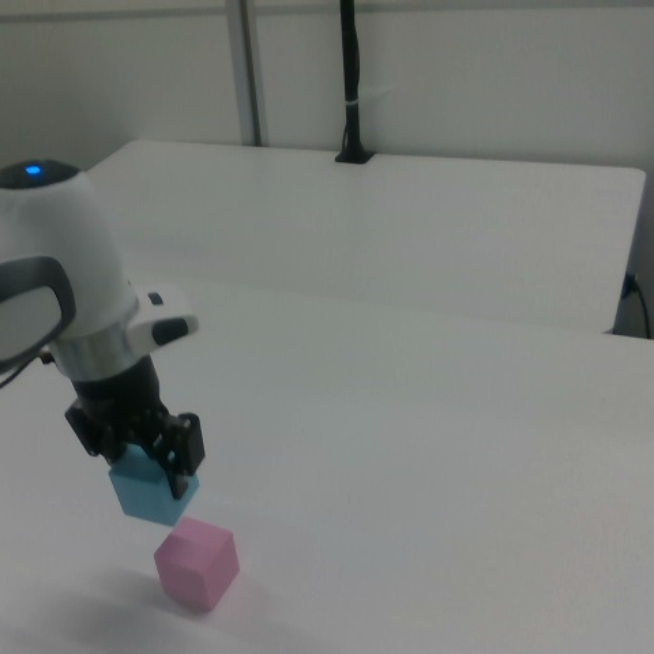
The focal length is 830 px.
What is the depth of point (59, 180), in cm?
61.6
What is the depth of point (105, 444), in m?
0.798
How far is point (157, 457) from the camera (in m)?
0.773
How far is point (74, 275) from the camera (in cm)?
64.1
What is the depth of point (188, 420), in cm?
75.3
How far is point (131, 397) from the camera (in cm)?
72.6
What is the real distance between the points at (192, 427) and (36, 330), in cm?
19.8
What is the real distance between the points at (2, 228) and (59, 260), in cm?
4.9
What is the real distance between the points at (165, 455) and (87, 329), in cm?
17.1
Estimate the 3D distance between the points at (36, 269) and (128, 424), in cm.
21.3
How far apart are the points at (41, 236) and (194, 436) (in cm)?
25.0
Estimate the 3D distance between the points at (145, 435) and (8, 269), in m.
0.233
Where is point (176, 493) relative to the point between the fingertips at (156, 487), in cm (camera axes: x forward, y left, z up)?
-2.8, -2.3, -0.1
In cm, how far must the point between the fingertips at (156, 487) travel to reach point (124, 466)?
3.8
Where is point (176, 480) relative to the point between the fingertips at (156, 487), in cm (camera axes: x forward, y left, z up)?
-3.6, -2.3, 1.4
